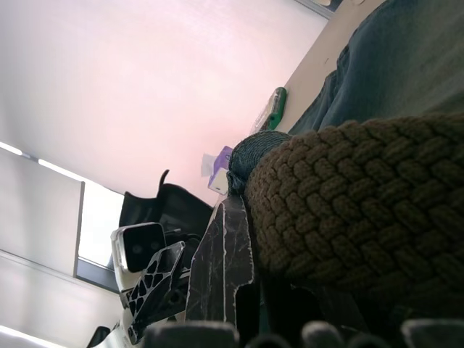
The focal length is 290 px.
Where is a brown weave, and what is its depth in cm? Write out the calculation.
Pixel: (357, 204)
Edges: (354, 122), (354, 292)
Apparent size = 292 - 122 = 170 px
Physical size: about 3.5 cm
Distance from the camera = focal length * physical size / apparent size = 290 * 3.5 / 170 = 6.0 cm
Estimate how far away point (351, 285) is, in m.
0.055
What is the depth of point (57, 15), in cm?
100.7
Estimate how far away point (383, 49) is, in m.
0.273
